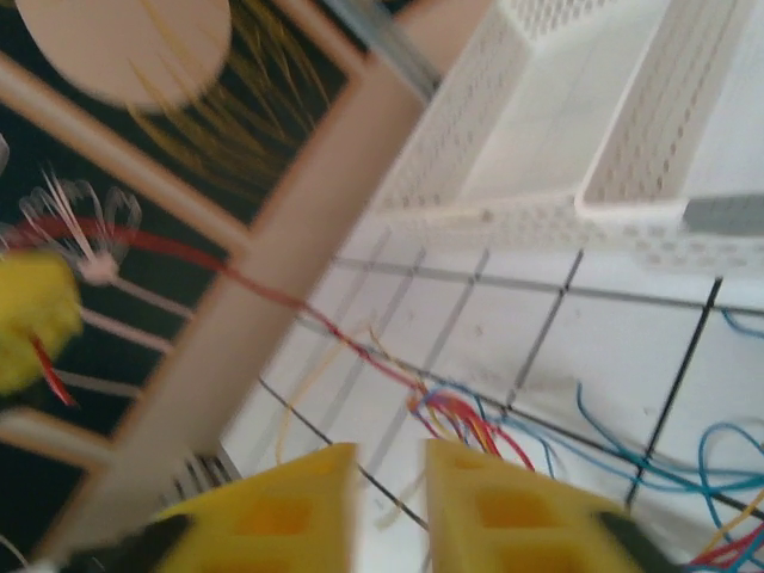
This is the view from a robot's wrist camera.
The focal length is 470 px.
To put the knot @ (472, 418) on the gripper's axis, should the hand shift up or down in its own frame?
down

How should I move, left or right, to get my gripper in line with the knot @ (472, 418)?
right

